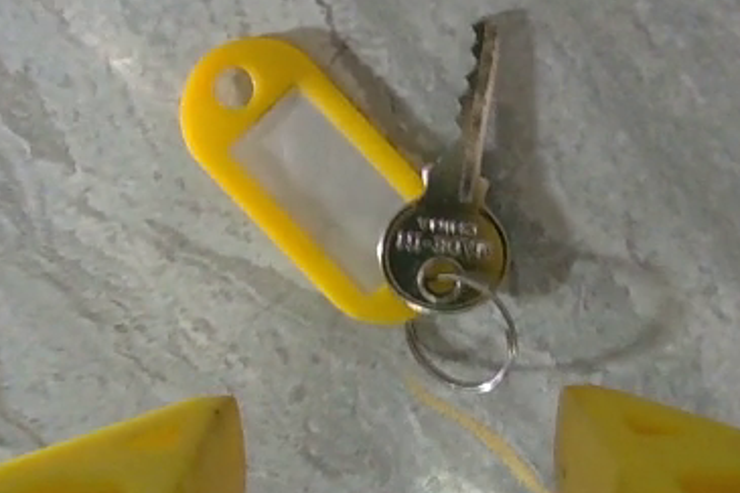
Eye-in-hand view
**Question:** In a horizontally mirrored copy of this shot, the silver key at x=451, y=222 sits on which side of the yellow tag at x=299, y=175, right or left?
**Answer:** left

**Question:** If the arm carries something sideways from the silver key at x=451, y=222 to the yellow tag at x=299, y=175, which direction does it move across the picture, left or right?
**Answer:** left

